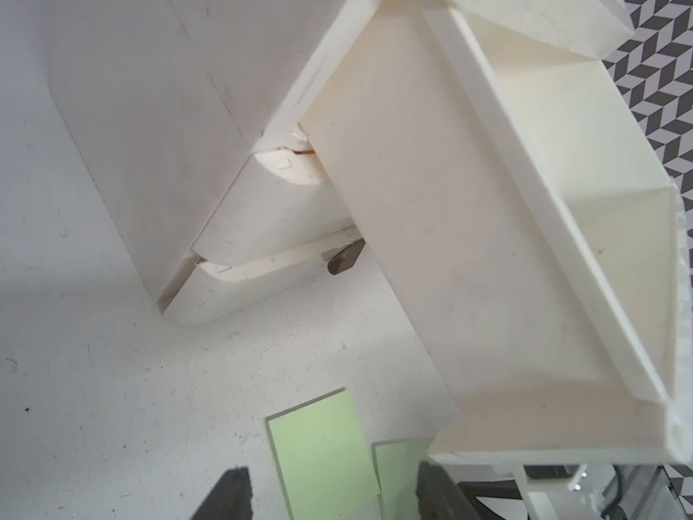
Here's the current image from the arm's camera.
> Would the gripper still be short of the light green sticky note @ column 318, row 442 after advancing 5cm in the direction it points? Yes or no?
yes
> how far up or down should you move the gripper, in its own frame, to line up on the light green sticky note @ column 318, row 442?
down 16.0cm
